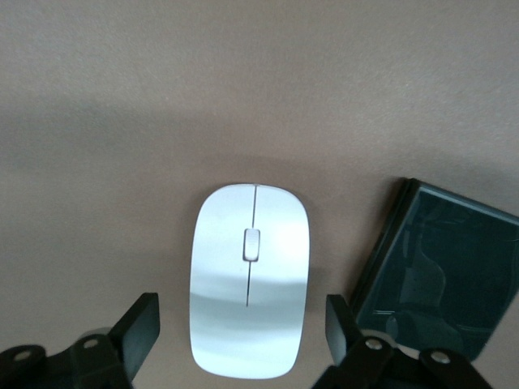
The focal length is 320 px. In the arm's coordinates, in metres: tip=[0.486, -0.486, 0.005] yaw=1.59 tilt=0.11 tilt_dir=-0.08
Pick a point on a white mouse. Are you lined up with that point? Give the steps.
White mouse: at (249, 276)
Where the gripper would land: (242, 316)
Error right in the image ≈ 0.006 m
Error up in the image ≈ 0.028 m
Image right, in the arm's axes = (cos(yaw), sin(yaw)) = (cos(1.59), sin(1.59)) = (-0.019, 1.000)
Image up, in the arm's axes = (-sin(yaw), cos(yaw)) = (-1.000, -0.019)
Move = error right × image right + error up × image up = 0.006 × (-0.019, 1.000) + 0.028 × (-1.000, -0.019) = (-0.028, 0.005) m
Goal = tip + move = (0.486, -0.486) + (-0.028, 0.005) = (0.458, -0.481) m
Length of the move = √((-0.028)² + 0.005²) = 0.028 m
Lined up (within 0.02 m)? 0.028 ≥ 0.02, so no
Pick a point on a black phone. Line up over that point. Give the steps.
Black phone: at (442, 276)
Where the gripper would land: (242, 316)
Error right in the image ≈ 0.101 m
Error up in the image ≈ 0.022 m
Image right, in the arm's axes = (cos(yaw), sin(yaw)) = (cos(1.59), sin(1.59)) = (-0.019, 1.000)
Image up, in the arm's axes = (-sin(yaw), cos(yaw)) = (-1.000, -0.019)
Move = error right × image right + error up × image up = 0.101 × (-0.019, 1.000) + 0.022 × (-1.000, -0.019) = (-0.024, 0.101) m
Goal = tip + move = (0.486, -0.486) + (-0.024, 0.101) = (0.462, -0.385) m
Length of the move = √((-0.024)² + 0.101²) = 0.104 m
Lined up before moving (within 0.02 m)? 0.104 ≥ 0.02, so no
